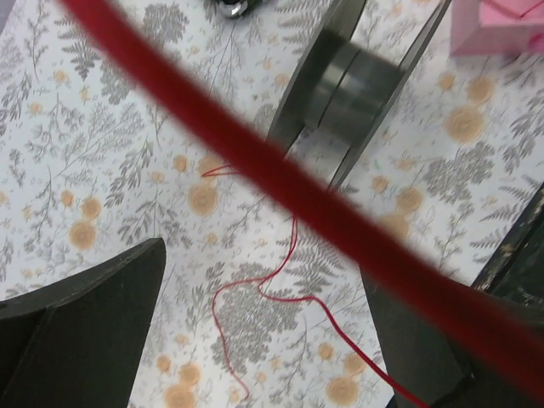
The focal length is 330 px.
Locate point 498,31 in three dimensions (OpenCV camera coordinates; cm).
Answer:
(22.5, -16.9, 31.8)

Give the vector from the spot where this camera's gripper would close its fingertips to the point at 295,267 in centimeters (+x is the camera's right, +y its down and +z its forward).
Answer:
(3.9, 5.8, 27.2)

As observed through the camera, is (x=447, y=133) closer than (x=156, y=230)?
Yes

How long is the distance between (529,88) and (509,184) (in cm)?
10.8

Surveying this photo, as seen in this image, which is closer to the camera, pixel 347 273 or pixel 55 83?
pixel 347 273

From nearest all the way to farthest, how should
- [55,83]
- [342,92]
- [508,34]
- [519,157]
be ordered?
[342,92]
[508,34]
[519,157]
[55,83]

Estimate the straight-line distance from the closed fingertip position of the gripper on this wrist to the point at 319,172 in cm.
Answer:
27.6

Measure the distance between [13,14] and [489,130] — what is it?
63.5 cm

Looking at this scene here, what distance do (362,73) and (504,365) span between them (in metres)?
0.25

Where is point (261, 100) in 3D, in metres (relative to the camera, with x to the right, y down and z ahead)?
(-0.005, -0.132, 0.414)

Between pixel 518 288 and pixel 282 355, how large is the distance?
296 mm

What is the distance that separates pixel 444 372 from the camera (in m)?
0.08

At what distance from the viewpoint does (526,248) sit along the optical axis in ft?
1.26

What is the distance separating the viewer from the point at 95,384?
0.09 metres

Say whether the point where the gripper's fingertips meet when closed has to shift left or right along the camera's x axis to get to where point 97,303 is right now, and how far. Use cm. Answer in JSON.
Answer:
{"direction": "left", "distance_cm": 4.5}

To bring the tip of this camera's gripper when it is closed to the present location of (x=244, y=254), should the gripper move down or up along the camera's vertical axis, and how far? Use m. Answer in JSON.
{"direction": "down", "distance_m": 0.043}

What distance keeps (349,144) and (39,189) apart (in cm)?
42.9

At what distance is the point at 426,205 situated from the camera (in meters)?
0.40

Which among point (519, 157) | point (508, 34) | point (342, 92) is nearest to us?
point (342, 92)

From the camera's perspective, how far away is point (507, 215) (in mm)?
382

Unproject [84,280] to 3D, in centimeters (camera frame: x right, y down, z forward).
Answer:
(-5.2, 2.1, 9.5)

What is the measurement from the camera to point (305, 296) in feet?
1.38

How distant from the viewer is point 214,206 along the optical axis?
43.1 centimetres

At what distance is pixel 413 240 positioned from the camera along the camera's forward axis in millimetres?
399

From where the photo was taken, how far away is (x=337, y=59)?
266mm

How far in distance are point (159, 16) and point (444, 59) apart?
0.35m
